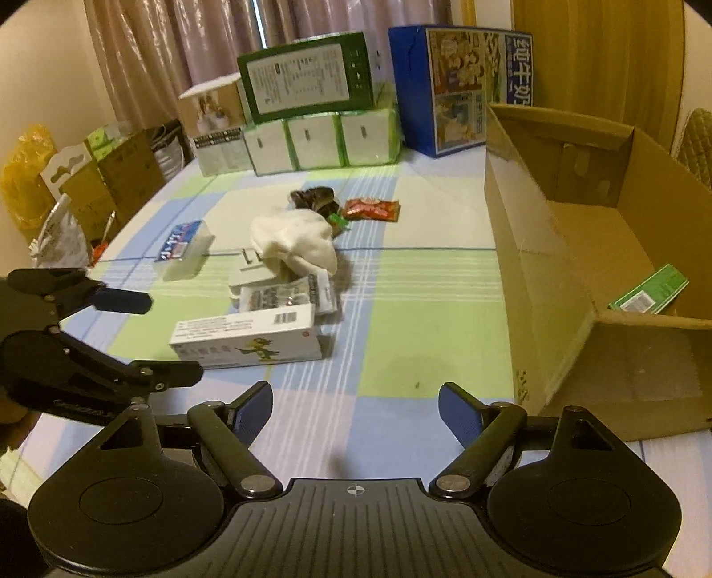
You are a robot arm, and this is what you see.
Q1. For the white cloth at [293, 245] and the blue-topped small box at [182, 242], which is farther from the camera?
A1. The blue-topped small box.

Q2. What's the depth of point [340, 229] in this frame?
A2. 39 centimetres.

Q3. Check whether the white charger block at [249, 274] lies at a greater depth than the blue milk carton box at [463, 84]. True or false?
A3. False.

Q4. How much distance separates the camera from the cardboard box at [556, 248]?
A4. 14 centimetres.

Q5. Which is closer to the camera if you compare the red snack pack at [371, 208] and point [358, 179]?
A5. The red snack pack at [371, 208].

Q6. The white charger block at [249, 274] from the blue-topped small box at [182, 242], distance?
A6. 14 centimetres.

